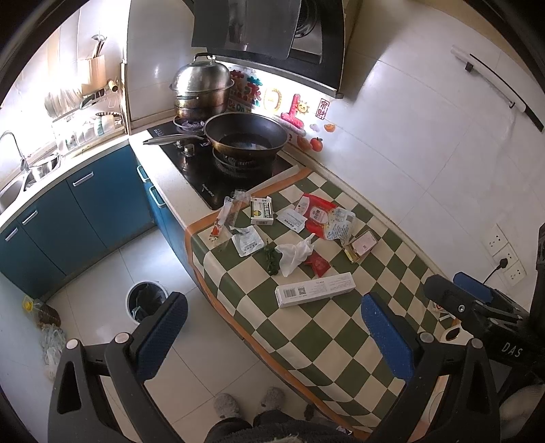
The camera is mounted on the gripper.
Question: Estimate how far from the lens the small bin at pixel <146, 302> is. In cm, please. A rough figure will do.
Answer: 92 centimeters.

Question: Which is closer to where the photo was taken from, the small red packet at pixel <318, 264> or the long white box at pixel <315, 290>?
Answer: The long white box.

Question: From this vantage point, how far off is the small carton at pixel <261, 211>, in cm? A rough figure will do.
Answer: 61 centimeters.

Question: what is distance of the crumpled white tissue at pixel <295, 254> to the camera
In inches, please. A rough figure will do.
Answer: 21 inches.

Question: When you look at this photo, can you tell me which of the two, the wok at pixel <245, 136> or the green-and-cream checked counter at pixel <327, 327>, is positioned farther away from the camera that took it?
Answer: The wok.

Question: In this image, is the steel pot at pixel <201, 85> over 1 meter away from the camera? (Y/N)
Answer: N.

